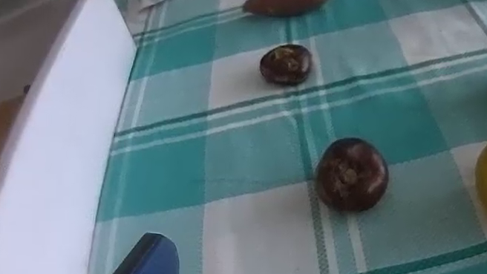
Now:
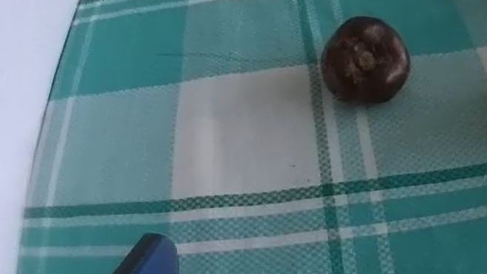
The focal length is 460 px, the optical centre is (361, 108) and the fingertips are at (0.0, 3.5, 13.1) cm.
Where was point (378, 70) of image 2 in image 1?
[360, 183]
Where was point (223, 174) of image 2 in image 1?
out of view
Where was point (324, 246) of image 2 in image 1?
out of view
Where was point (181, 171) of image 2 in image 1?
out of view
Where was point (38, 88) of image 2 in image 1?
[86, 211]
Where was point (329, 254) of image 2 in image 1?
out of view
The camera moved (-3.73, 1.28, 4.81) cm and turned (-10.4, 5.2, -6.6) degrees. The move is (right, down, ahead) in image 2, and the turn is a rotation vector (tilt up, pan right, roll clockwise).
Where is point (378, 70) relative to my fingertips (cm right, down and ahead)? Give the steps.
Match in image 1: (360, 183)
Lens distortion: small
With the camera's turn undone = (360, 183) rotated by (10.4, -5.2, 6.6) degrees = (315, 96)
Shift in x = 315 − 378 = -63 px
Pixels from centre = 315 − 361 = -46 px
Depth = (focal length × move right − pixels from centre × move ahead) ÷ shift = (460 × (-3.73) − (-46) × 4.81) ÷ (-63) = (-1715.8 − (-221.26)) ÷ (-63) = -1494.54 ÷ (-63) = 23.7 cm
Right of the camera = (x − centre x) × depth ÷ focal length = (378 − 361) × 23.7 ÷ 460 = 0.9 cm
Down from the camera = (y − centre y) × depth ÷ focal length = (70 − 108) × 23.7 ÷ 460 = -2.0 cm
Offset = (right, down, depth) − fingertips = (0.9, -2.0, 23.7) − (0.0, 3.5, 13.1) = (0.9, -5.5, 10.6) cm
Between the fingers? no
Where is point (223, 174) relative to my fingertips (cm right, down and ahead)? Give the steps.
Match in image 1: out of view, so can't triangulate
Depth by eye ≈ 22.0 cm
Right of the camera ≈ -6.9 cm
Down from the camera ≈ 3.3 cm
Offset = (right, down, depth) − fingertips = (-6.9, 3.3, 22.0) − (0.0, 3.5, 13.1) = (-6.9, -0.2, 8.9) cm
Between the fingers? no
